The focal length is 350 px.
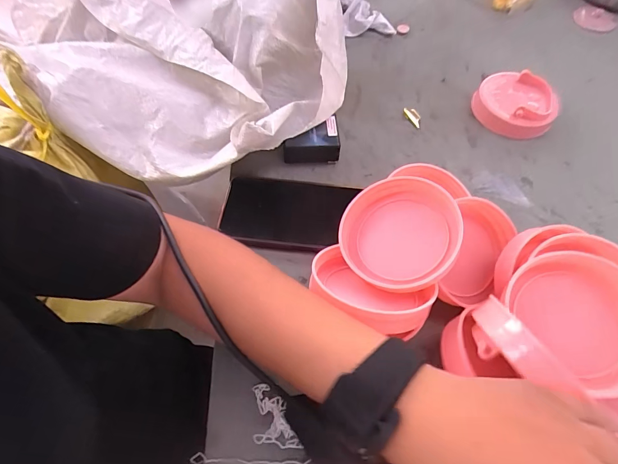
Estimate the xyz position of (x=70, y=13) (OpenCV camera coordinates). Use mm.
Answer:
(-386, -353, 564)

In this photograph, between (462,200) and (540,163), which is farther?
(540,163)

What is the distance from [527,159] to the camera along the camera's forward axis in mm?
400

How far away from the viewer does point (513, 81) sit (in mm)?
439

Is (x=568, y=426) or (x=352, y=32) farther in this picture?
(x=352, y=32)

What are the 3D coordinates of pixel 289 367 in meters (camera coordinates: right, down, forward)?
(-0.011, 0.080, 0.206)

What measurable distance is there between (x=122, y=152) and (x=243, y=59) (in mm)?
183

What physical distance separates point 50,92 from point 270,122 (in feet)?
0.877

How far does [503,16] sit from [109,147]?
58.6cm

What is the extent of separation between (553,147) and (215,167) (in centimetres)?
38.6

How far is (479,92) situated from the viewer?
435 mm

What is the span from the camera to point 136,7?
46.5cm

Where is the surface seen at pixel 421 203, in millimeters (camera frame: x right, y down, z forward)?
(97, -25, 302)

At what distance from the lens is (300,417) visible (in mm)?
220

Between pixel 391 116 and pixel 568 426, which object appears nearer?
pixel 568 426

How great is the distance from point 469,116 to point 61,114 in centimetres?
49.2

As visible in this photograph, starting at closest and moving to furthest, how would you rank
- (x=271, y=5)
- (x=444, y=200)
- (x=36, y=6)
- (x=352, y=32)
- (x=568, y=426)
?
(x=568, y=426) < (x=444, y=200) < (x=271, y=5) < (x=352, y=32) < (x=36, y=6)

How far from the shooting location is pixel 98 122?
406 millimetres

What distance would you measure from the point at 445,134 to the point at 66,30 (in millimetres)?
636

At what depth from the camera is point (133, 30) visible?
0.456 m

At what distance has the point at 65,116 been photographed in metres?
0.405

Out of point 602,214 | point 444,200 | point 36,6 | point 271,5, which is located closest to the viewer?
point 444,200

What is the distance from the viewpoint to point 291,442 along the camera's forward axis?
0.856 feet
